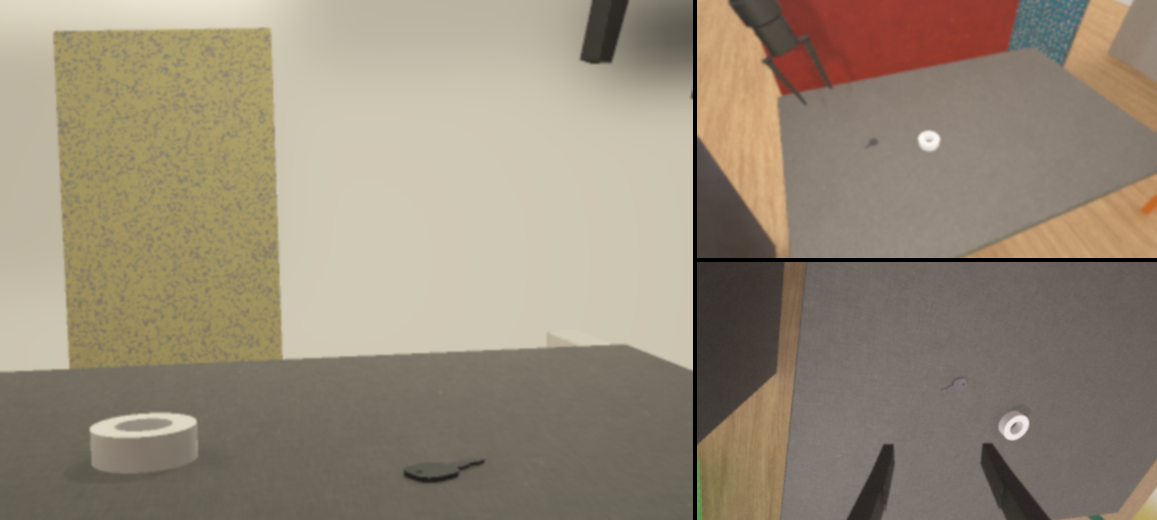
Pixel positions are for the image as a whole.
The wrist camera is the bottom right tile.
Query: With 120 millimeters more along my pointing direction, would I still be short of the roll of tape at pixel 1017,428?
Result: Yes.
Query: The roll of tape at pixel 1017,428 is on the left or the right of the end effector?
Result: right
